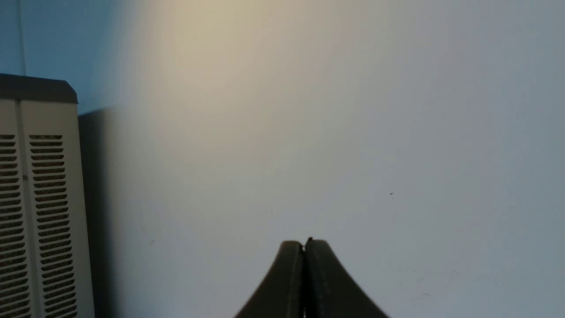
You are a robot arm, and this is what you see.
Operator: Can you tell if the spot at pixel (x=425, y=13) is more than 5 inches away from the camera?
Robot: Yes
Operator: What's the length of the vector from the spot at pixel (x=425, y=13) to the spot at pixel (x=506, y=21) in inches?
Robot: Around 1.6 inches
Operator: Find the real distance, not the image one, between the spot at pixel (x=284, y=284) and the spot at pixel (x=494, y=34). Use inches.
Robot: Around 7.1 inches
